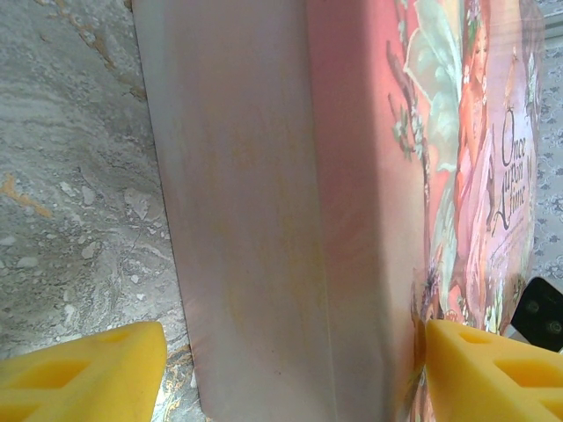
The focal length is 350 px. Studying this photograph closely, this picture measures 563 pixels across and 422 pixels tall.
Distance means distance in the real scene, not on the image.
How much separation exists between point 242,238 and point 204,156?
0.03 meters

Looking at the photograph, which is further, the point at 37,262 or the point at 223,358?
the point at 223,358

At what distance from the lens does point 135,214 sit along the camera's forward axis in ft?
0.38

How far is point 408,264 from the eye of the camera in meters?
0.08

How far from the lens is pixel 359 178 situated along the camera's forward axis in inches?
2.64

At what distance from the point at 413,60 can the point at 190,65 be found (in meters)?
0.06

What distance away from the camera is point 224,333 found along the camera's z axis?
115 mm

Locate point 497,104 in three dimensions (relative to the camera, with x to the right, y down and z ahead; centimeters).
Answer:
(8.1, -4.1, 13.0)

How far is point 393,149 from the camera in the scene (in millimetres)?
69

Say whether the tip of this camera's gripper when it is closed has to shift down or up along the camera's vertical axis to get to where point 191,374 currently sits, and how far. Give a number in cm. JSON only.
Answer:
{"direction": "down", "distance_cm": 3.1}

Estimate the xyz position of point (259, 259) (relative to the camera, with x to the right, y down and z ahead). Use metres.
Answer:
(-0.007, 0.013, 0.092)

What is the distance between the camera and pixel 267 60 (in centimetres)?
7.4

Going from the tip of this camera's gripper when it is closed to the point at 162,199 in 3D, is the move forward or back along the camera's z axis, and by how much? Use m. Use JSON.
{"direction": "forward", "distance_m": 0.030}

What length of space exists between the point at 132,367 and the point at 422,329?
0.07 metres

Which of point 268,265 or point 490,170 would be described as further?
point 490,170

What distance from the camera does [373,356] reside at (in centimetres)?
7.5

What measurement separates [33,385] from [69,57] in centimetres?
8.5

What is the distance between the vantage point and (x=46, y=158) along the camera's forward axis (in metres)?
0.10

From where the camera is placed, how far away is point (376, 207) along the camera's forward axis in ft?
0.22

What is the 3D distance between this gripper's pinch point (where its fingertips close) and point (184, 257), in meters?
0.05

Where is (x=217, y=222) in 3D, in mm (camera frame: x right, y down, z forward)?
(-20, 3, 101)

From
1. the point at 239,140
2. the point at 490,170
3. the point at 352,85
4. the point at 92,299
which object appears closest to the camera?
the point at 352,85

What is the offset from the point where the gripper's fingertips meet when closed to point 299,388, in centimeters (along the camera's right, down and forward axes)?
(0.2, 1.4, 0.2)

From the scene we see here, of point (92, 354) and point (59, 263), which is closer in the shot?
point (92, 354)

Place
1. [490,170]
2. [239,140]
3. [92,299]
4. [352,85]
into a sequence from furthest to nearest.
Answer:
[490,170]
[92,299]
[239,140]
[352,85]

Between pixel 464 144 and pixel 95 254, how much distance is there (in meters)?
0.12

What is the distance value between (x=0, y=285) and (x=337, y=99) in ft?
0.32
